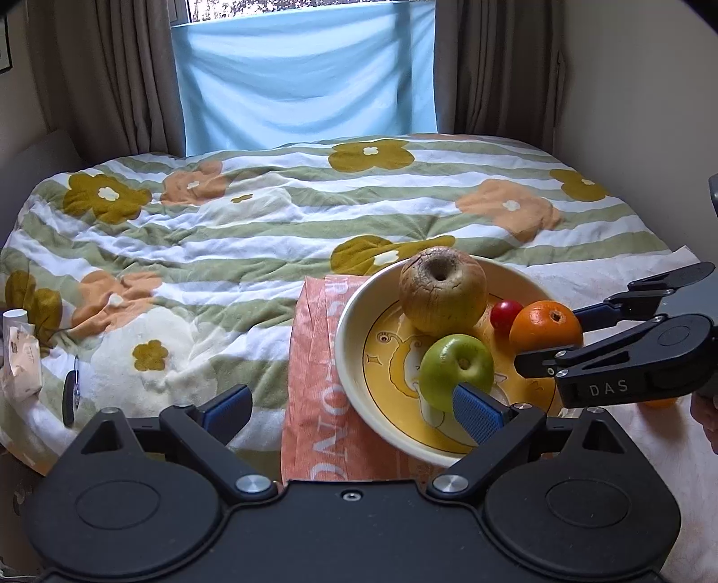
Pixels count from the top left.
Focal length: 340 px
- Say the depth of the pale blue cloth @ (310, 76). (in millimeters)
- Looks like 1148 mm.
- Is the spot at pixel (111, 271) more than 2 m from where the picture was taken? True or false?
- false
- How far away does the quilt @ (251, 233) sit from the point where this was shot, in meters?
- Approximately 0.750 m.
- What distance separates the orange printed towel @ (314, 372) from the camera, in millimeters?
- Roughly 252 mm from the viewpoint.
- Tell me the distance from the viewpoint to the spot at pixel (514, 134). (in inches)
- 48.6 in.
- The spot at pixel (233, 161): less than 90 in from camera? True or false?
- true
